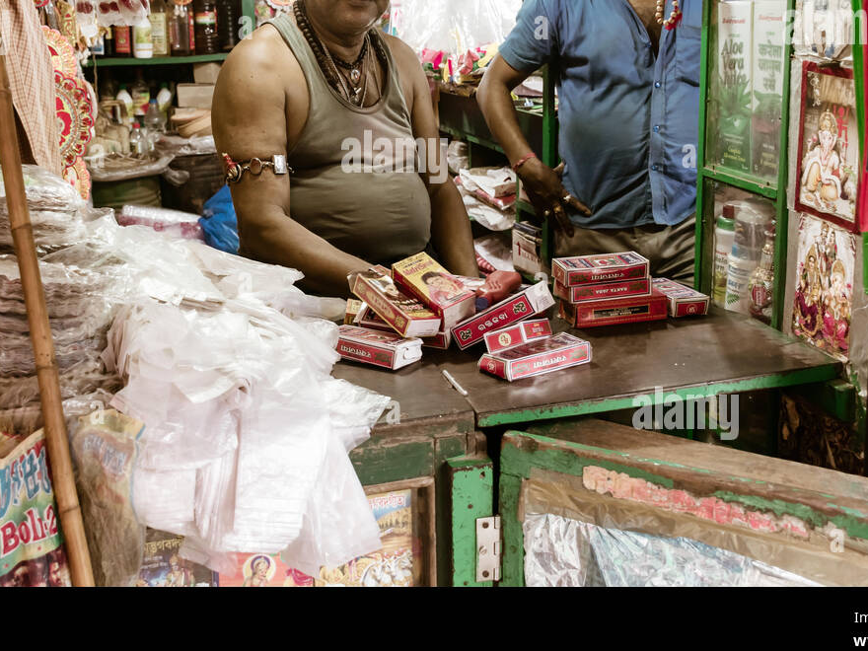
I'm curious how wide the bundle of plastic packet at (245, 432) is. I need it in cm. About 32.7 cm, judging by the image.
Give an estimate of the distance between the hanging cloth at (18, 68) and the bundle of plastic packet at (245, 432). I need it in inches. approx 26.1 in
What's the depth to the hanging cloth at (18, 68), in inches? 69.3 in from the camera.
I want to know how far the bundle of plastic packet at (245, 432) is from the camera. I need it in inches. I'd estimate 60.3 in.
